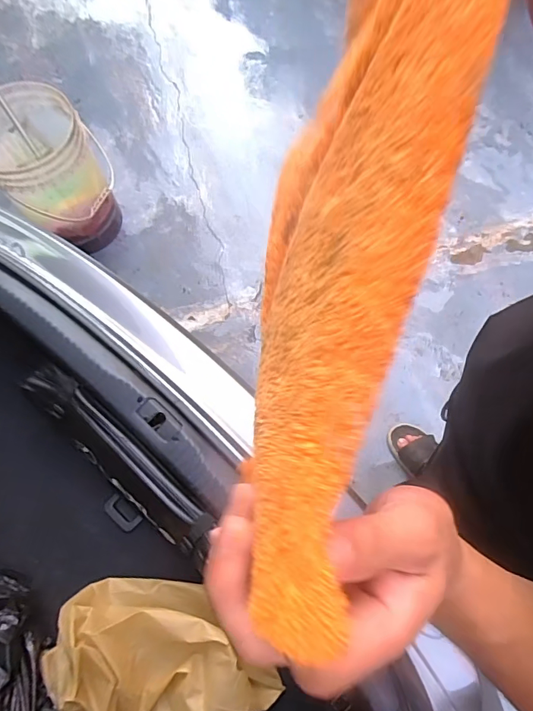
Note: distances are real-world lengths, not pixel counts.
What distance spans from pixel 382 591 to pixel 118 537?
0.733m

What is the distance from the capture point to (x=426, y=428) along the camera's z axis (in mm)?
1264

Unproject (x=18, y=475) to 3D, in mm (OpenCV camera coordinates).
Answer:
(-471, 239, 898)

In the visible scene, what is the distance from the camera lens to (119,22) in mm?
1947

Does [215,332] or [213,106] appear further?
[213,106]

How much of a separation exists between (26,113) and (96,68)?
544mm

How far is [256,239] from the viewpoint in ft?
5.195

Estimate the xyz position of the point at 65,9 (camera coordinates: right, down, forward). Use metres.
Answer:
(-0.711, -1.221, 1.930)

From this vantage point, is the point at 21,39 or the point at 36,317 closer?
the point at 36,317

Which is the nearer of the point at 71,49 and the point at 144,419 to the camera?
the point at 144,419

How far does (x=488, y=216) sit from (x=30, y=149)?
1396mm

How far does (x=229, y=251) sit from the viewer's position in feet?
5.085

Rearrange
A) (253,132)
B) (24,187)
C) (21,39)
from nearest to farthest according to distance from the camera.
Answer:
(24,187) → (253,132) → (21,39)

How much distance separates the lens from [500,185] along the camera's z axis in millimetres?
1550

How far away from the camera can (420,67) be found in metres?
0.223

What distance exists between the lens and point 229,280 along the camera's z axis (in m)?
1.506

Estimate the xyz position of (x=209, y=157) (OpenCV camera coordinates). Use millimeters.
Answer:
(-181, -647, 1688)

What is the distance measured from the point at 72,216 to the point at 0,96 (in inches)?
12.50

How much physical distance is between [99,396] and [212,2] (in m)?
1.904

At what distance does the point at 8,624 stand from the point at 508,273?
61.01 inches

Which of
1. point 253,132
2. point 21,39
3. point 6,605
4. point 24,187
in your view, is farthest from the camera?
point 21,39

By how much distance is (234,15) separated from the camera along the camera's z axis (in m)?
1.986

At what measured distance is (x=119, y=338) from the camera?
76.5 centimetres
